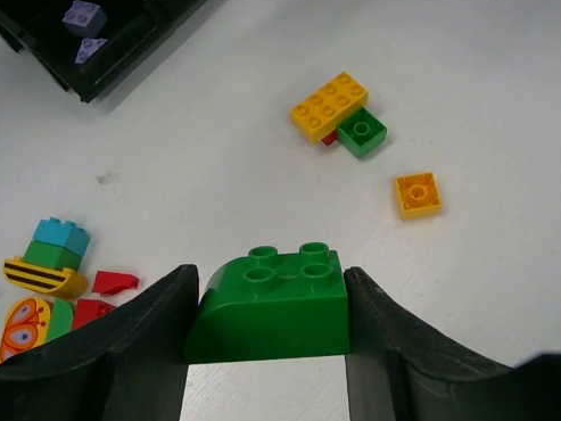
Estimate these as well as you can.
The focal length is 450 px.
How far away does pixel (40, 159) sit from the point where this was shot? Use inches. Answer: 17.3 in.
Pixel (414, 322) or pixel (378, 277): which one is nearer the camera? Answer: Pixel (414, 322).
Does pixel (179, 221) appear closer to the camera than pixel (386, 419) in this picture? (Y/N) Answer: N.
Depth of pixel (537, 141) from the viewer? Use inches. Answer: 15.3 in.
